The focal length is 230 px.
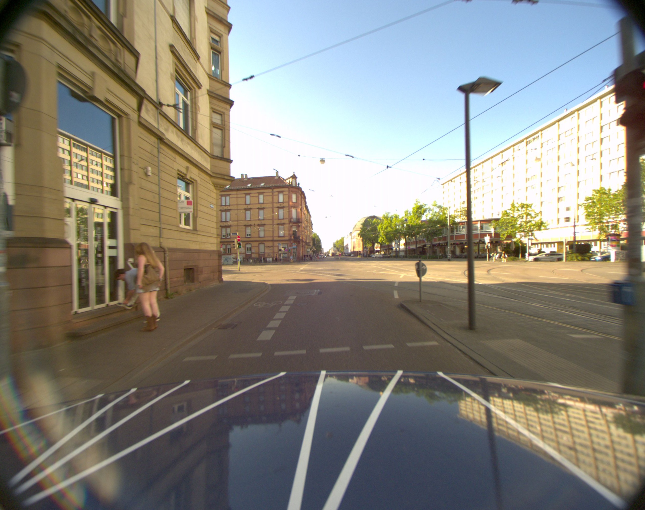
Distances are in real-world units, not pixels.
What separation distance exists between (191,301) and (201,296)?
104cm

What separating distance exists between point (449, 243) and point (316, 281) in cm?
3924

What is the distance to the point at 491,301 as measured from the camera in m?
8.68

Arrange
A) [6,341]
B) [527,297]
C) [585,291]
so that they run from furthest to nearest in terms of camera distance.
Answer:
[585,291]
[527,297]
[6,341]

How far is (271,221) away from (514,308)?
4734cm

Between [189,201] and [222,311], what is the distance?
579cm

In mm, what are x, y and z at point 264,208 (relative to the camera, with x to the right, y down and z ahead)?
(-13303, -10865, 50470)

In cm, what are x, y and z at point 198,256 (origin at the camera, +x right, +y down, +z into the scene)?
(-549, -6, 989)

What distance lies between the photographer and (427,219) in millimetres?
51281

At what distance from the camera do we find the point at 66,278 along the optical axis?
13.6 ft

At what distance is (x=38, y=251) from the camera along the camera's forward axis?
361 cm

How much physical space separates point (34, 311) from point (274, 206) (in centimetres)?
4845

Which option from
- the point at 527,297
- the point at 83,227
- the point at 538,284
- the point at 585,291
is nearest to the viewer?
the point at 83,227

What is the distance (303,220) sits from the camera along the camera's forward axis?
187ft

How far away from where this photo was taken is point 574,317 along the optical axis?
6471 millimetres

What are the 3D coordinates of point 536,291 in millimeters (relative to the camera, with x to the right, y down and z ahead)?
(10757, 1703, 11461)

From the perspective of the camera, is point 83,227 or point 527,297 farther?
point 527,297

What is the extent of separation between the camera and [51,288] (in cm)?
373

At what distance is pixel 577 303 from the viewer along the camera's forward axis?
846 cm

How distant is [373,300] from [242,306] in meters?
4.81

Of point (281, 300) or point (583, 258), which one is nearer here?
point (281, 300)

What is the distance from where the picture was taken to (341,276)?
61.6 feet

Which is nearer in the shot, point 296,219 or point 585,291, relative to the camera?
point 585,291
